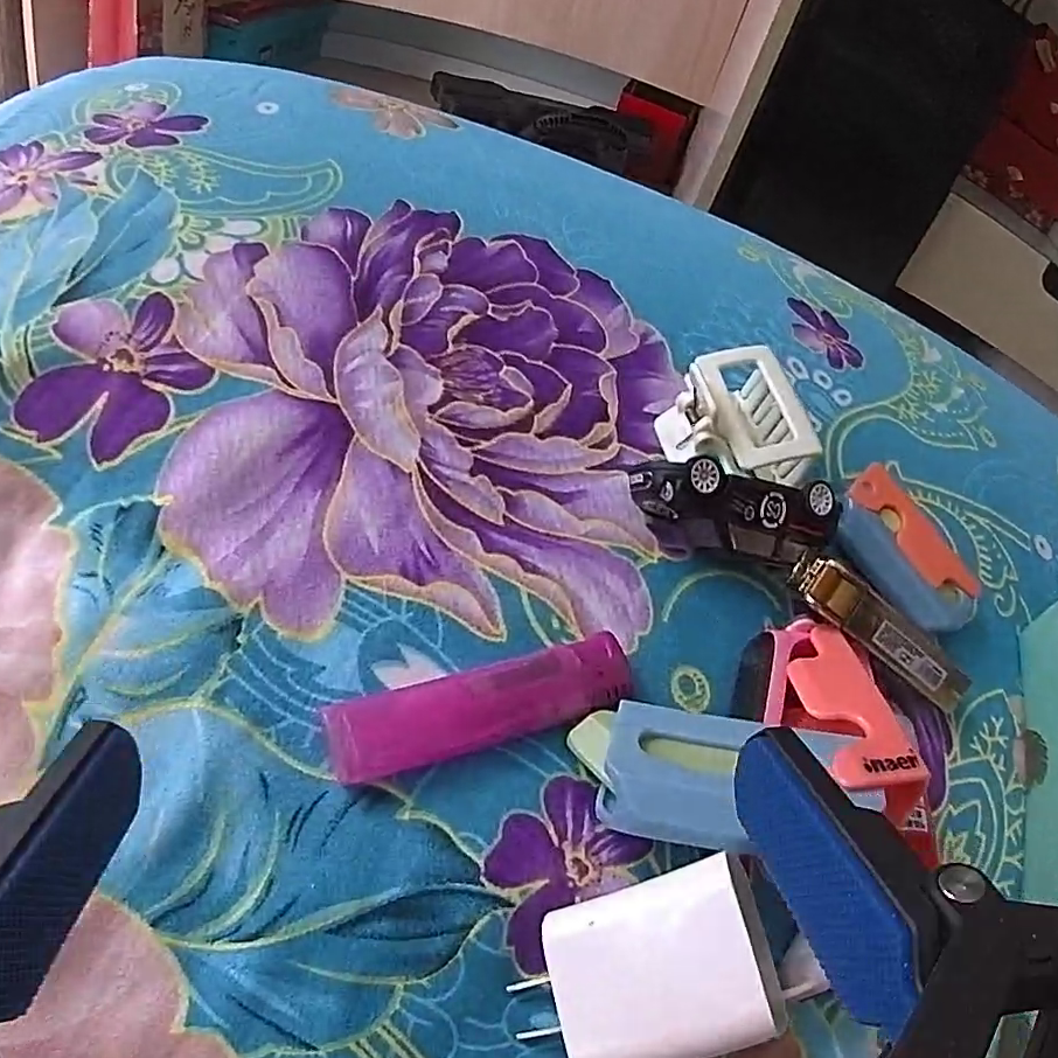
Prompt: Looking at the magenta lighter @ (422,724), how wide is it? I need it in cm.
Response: 1.9 cm

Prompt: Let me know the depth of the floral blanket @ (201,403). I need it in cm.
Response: 22.1 cm

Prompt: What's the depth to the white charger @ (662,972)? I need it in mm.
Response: 115 mm

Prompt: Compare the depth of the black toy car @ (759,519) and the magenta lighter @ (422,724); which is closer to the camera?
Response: The magenta lighter

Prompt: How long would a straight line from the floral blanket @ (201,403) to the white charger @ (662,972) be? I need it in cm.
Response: 20.3 cm

